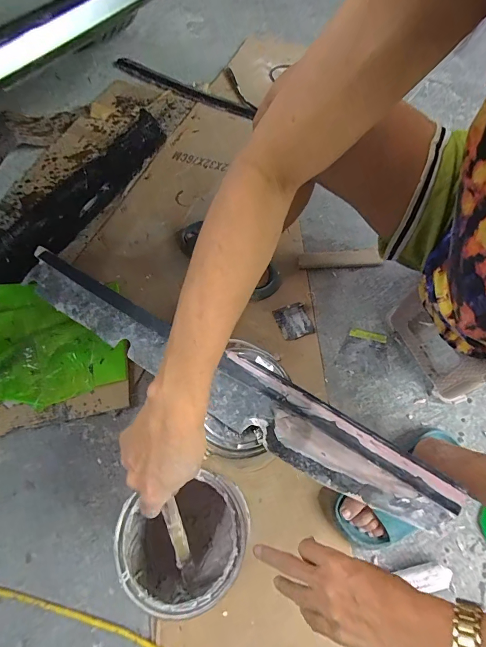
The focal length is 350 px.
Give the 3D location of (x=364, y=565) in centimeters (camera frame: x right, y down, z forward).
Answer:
(11.4, 22.9, 33.1)

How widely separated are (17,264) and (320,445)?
2.777 feet

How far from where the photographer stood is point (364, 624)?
305mm

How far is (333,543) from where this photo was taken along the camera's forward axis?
1.921 ft

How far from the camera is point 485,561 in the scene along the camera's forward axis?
58.2cm

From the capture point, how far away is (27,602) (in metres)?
0.579

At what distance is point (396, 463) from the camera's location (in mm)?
405

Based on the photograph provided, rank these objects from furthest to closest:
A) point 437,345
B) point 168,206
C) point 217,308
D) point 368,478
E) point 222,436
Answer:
point 168,206 → point 437,345 → point 222,436 → point 368,478 → point 217,308

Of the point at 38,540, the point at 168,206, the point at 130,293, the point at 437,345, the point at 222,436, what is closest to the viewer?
the point at 222,436

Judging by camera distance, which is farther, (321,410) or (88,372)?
(88,372)

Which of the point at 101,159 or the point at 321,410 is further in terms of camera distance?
the point at 101,159

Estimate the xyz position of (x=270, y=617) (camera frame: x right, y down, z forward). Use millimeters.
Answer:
(44, 480, 571)

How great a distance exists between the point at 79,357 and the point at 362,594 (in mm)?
644

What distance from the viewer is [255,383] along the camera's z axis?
47.6 cm

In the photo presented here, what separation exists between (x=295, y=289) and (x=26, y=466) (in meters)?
0.658

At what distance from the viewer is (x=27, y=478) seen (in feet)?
2.177

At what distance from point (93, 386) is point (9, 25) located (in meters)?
0.587

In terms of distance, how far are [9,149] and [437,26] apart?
4.018 feet

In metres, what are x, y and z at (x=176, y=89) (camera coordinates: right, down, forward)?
(-0.221, -0.779, 1.163)

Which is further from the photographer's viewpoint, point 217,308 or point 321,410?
point 321,410

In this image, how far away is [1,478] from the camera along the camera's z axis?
0.667 metres

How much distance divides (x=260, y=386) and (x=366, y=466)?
0.163m

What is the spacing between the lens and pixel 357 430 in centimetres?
42.5
